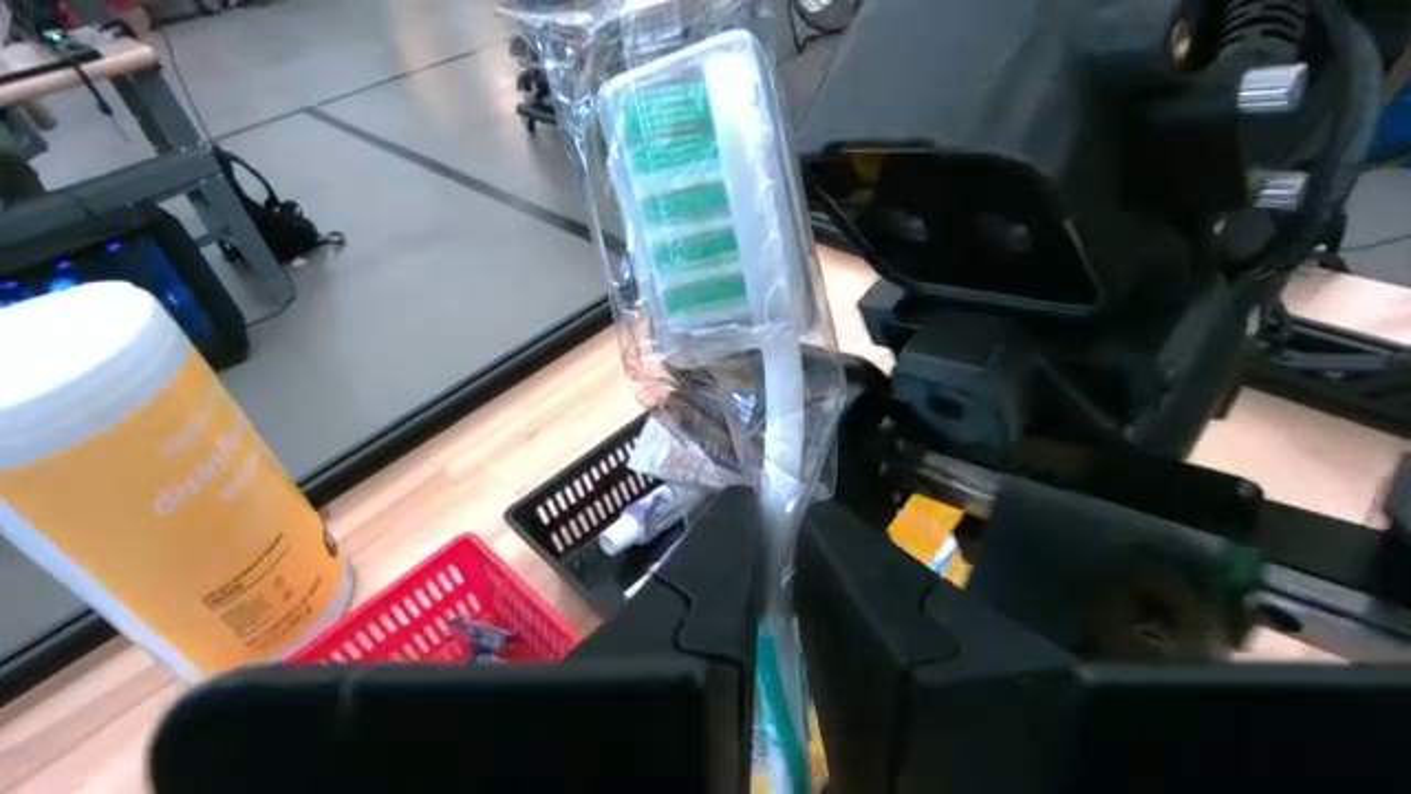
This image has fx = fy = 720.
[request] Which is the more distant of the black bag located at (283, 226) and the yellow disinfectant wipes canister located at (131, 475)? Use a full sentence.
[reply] Comparing how far the black bag located at (283, 226) and the yellow disinfectant wipes canister located at (131, 475) are from the camera, the farther is the black bag.
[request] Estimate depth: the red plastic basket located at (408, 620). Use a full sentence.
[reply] The picture puts the red plastic basket located at (408, 620) at a depth of 39.4 cm.
